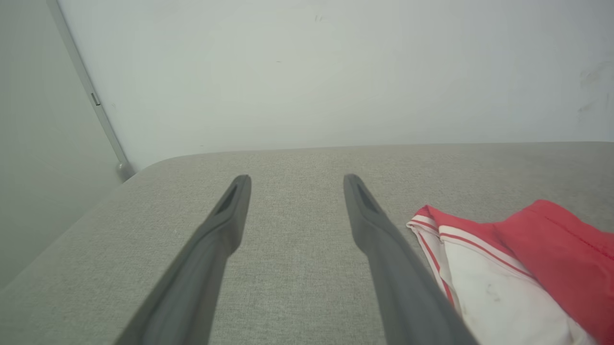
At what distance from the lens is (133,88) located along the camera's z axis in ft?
2.174

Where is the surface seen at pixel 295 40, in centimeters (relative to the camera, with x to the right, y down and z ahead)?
(-3.1, -31.0, 58.0)

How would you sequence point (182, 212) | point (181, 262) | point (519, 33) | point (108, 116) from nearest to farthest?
point (181, 262) < point (182, 212) < point (519, 33) < point (108, 116)

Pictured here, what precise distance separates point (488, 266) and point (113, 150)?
961 millimetres

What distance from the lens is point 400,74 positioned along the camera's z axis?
60.3cm

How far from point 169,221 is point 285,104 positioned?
17.39 inches

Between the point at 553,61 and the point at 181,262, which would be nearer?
the point at 181,262

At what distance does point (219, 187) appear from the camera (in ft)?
1.239

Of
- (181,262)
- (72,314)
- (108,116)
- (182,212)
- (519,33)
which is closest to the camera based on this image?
(181,262)

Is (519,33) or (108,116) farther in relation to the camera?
(108,116)

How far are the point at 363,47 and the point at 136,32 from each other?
0.586 m

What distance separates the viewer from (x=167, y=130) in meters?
0.723

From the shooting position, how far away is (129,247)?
0.903ft

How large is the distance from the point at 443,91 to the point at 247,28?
20.82 inches

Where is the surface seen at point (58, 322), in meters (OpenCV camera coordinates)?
(-0.234, 0.149, 0.200)

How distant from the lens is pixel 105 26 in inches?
22.93

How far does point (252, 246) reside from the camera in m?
0.262

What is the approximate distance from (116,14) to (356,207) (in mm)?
805

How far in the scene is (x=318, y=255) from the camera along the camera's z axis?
248 millimetres

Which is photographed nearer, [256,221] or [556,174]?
[256,221]

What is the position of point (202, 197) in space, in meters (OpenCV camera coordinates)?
(-0.160, 0.050, 0.354)

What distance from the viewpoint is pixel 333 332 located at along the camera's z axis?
187 millimetres

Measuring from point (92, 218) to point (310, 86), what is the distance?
1.745 feet
